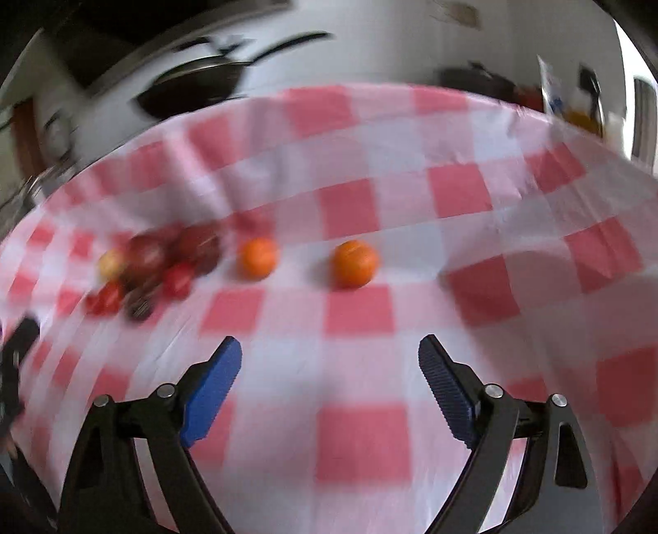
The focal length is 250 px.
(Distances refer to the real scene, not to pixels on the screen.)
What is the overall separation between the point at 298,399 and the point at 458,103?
286mm

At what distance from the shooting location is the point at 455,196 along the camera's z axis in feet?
0.697

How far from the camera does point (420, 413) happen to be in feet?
0.444

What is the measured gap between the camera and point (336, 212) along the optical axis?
25.4 centimetres

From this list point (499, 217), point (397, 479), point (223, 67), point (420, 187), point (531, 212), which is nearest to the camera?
point (397, 479)

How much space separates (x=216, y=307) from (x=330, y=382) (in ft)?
0.436

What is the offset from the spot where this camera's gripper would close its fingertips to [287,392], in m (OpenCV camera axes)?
(-0.030, 0.045, 0.028)

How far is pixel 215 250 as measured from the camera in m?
0.254

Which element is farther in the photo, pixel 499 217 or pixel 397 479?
pixel 499 217

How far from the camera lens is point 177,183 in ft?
0.757

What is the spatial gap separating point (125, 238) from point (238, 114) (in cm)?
26.0

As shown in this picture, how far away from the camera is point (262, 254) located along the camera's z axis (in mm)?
234

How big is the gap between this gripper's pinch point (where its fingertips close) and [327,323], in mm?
72

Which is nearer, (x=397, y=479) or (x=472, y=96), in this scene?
(x=397, y=479)

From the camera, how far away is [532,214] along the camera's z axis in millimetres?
167

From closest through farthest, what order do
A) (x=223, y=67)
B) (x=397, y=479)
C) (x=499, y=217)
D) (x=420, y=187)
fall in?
(x=397, y=479) → (x=499, y=217) → (x=420, y=187) → (x=223, y=67)

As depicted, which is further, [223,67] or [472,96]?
[223,67]

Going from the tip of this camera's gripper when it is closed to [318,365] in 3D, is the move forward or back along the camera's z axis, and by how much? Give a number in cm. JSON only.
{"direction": "forward", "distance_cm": 4.3}

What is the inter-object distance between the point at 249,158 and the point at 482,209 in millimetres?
229

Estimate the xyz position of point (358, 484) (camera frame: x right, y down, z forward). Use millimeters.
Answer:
(16, 120, 106)

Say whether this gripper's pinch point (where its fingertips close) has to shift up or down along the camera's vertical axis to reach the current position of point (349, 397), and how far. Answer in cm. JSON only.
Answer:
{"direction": "down", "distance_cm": 4.5}

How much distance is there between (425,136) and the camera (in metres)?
0.203

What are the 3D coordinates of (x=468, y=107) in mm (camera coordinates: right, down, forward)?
(134, -160, 179)

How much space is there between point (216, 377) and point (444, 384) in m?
0.088

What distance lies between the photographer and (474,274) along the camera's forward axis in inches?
7.47

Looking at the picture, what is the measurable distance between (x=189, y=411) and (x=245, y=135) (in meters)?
0.233

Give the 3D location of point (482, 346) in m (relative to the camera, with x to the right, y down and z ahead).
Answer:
(0.118, 0.056, 0.164)
